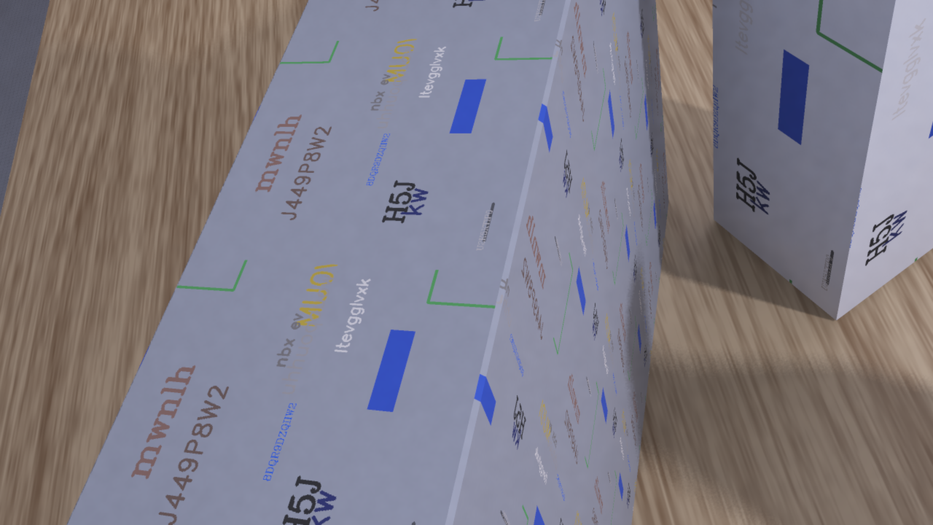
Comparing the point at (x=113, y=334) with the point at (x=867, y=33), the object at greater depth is the point at (x=113, y=334).
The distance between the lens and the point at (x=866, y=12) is 9.9 inches.
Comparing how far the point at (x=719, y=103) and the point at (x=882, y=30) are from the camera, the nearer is the point at (x=882, y=30).
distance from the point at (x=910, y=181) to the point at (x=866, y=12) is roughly 3.5 inches
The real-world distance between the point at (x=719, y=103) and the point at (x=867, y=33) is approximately 3.5 inches.
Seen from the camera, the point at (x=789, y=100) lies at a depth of 12.0 inches.
